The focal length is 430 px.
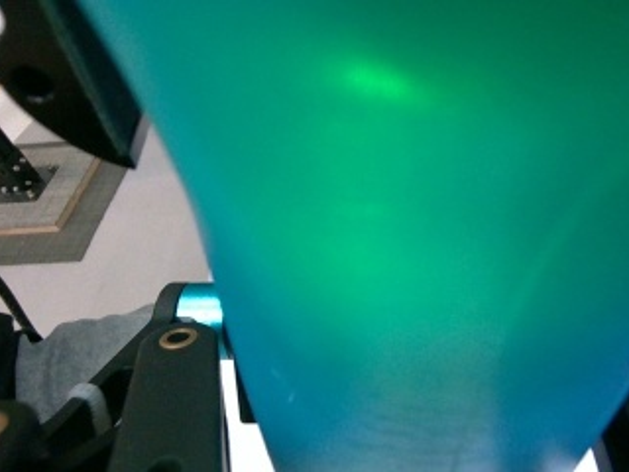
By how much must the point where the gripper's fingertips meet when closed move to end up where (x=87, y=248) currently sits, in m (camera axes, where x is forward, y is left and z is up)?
(1.329, 0.754, -0.035)

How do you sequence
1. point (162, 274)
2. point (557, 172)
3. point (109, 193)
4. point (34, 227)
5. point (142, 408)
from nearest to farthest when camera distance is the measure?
point (557, 172) → point (142, 408) → point (162, 274) → point (34, 227) → point (109, 193)

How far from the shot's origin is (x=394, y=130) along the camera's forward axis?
38 millimetres

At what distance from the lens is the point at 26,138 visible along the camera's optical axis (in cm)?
198.3

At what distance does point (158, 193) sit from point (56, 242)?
363 mm

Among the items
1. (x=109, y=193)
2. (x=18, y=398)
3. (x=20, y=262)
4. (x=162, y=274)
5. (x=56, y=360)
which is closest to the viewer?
(x=18, y=398)

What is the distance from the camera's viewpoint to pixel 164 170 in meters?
1.715

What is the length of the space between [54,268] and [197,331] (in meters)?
1.536

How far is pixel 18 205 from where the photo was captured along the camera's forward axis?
1.621 m

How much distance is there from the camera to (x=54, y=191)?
5.432ft

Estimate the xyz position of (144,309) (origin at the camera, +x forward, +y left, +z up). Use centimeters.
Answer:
(41.5, 16.0, -7.0)

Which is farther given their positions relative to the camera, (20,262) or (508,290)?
(20,262)

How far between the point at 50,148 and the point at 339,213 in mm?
2185

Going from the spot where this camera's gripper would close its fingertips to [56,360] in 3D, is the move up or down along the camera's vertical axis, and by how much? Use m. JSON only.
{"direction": "down", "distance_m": 0.089}

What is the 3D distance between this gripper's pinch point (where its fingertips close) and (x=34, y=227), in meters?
1.716

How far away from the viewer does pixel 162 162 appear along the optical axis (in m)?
1.753

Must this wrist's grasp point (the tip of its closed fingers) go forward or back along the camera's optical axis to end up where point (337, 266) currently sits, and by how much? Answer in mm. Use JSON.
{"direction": "back", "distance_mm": 65}

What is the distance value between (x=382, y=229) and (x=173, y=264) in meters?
1.374

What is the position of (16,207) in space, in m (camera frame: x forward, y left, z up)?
(1.610, 1.073, 0.103)

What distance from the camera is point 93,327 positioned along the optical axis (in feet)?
1.237

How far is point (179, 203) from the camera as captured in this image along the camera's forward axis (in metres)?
1.558

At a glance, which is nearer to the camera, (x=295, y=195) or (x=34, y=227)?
(x=295, y=195)

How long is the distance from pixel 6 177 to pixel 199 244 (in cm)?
81.8

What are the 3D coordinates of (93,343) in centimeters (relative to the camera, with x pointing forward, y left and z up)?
(35.7, 17.8, -8.7)

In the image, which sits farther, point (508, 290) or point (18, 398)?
point (18, 398)

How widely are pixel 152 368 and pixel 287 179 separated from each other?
45 millimetres

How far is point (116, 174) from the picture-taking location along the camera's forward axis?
5.667ft
